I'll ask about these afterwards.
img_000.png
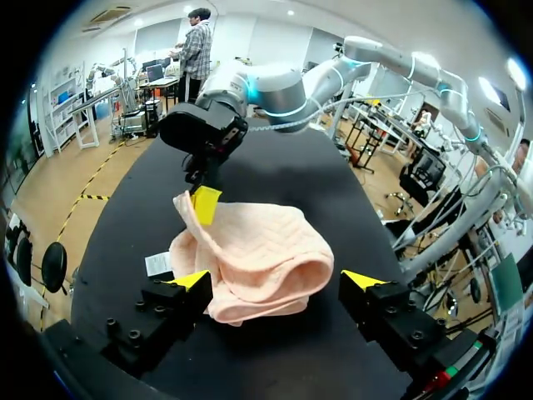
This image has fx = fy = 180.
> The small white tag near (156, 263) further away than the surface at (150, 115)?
no
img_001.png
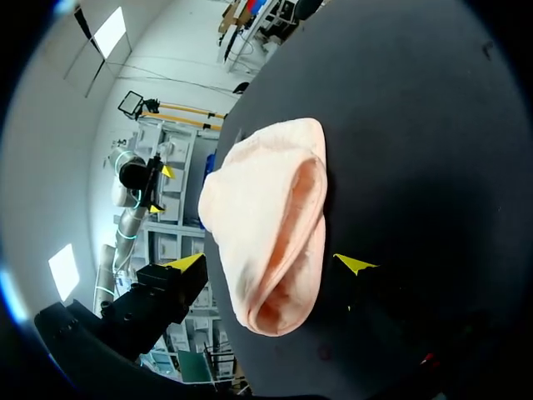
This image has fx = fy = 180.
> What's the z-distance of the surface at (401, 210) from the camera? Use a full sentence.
The scene depth at the surface at (401, 210) is 7.4 cm.
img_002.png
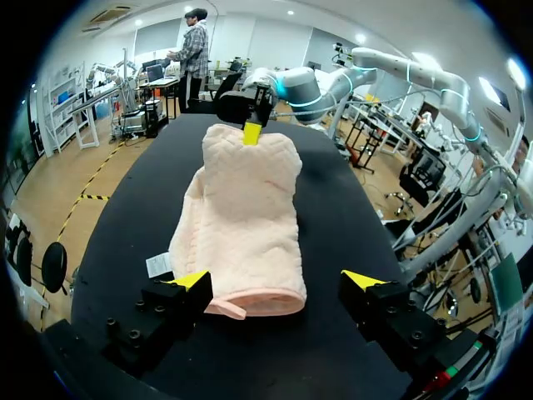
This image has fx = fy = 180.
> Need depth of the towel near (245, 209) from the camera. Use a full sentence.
Measured from the camera, the towel near (245, 209) is 27.0 cm away.
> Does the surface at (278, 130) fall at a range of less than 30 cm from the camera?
no
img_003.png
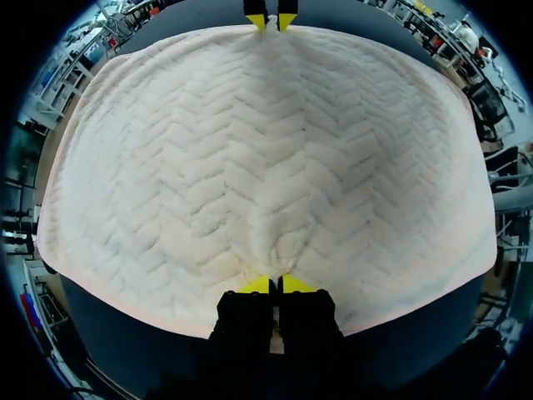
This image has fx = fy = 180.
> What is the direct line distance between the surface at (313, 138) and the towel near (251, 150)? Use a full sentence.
The distance from the surface at (313, 138) to the towel near (251, 150) is 4.3 cm.
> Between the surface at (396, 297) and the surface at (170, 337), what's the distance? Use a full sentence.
The distance from the surface at (396, 297) to the surface at (170, 337) is 18.9 cm.
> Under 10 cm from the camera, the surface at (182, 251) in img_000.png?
no
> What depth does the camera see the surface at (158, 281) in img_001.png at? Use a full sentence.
The camera is separated from the surface at (158, 281) in img_001.png by 6.3 cm.
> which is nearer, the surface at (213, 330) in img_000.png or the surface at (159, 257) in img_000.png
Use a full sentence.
Of the surface at (213, 330) in img_000.png and the surface at (159, 257) in img_000.png, nearest the camera position is the surface at (213, 330) in img_000.png.
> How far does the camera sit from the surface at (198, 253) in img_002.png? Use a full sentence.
The surface at (198, 253) in img_002.png has a depth from the camera of 24.1 cm.
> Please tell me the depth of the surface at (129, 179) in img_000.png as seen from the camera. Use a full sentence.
Seen from the camera, the surface at (129, 179) in img_000.png lies at a depth of 32.4 cm.
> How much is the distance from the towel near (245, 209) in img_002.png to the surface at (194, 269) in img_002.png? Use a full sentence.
Between the towel near (245, 209) in img_002.png and the surface at (194, 269) in img_002.png, the distance is 12.1 cm.
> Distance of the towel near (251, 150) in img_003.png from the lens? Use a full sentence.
The camera sees the towel near (251, 150) in img_003.png at a depth of 11.0 cm.
